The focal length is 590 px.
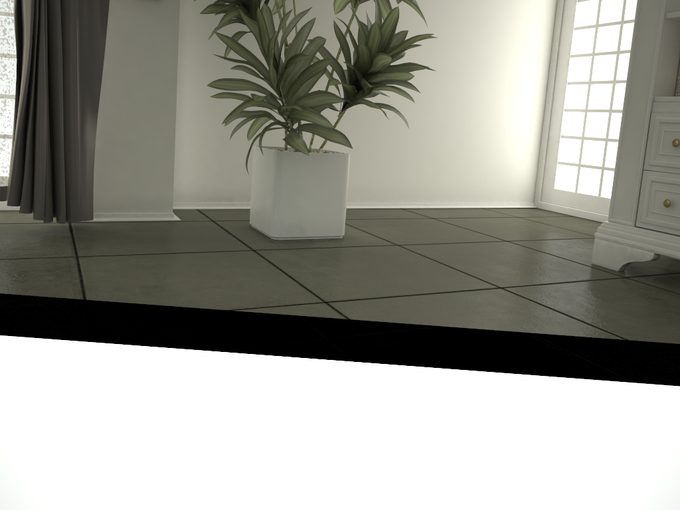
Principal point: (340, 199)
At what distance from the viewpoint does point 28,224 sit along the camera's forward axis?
7.49 ft

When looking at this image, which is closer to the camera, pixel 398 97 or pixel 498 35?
pixel 398 97

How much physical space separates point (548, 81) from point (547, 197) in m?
0.76

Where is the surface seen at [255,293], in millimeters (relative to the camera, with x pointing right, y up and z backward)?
(-233, -259, -1611)

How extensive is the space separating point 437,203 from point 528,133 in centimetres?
82

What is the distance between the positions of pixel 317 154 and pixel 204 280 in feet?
2.70

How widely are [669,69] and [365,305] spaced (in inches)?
58.1

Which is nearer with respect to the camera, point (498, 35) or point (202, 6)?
point (202, 6)

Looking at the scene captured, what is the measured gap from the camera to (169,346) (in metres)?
1.46

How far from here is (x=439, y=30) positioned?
11.3ft

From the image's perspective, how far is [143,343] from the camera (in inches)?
57.8

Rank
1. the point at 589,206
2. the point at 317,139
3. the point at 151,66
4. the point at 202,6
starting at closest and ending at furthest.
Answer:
1. the point at 151,66
2. the point at 202,6
3. the point at 317,139
4. the point at 589,206

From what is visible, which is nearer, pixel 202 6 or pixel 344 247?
pixel 344 247

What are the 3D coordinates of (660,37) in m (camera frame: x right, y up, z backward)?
(1.14, 0.58, -2.09)

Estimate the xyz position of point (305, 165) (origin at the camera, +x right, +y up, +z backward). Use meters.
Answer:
(-0.14, 0.13, -2.33)

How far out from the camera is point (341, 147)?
3.26 m

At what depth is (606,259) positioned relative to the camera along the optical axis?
2.25 m

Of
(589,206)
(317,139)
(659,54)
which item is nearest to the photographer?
(659,54)

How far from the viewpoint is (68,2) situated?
208 cm

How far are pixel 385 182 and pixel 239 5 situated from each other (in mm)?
1387

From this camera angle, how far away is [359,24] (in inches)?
91.3

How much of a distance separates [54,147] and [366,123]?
66.6 inches

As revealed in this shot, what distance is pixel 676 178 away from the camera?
204 cm
